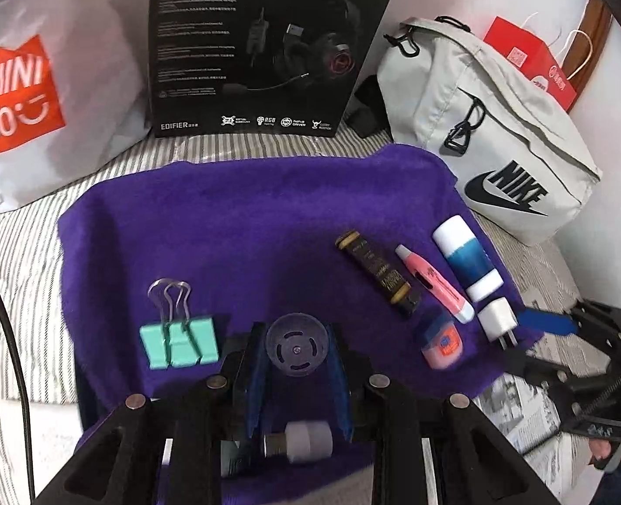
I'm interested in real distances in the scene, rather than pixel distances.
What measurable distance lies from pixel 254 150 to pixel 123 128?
13.7cm

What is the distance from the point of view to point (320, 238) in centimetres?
20.8

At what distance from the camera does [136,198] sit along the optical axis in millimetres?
158

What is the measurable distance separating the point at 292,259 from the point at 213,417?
0.447 ft

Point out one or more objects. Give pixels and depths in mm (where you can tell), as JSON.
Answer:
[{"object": "black headset box", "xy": [265, 46], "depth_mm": 187}, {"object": "USB light", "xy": [300, 442], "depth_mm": 108}, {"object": "white Miniso bag", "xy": [38, 90]}, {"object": "green binder clip", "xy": [178, 346], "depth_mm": 127}, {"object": "purple towel", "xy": [235, 221], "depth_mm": 195}]

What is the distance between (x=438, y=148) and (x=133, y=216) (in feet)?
0.97

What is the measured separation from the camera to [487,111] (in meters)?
0.21

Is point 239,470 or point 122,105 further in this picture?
point 122,105

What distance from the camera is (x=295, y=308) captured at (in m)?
0.17

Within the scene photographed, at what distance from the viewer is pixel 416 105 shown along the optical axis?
9.92 inches

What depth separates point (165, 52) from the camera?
0.16m

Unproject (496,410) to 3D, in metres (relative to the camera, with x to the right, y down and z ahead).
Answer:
(0.169, 0.138, 0.165)

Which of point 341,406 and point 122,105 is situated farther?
point 122,105

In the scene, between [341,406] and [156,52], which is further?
[156,52]

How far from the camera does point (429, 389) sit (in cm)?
16.1

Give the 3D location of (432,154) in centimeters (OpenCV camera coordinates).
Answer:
(13.3, -10.7, 25.7)

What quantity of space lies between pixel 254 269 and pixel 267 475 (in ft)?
0.42

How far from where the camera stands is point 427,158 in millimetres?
256
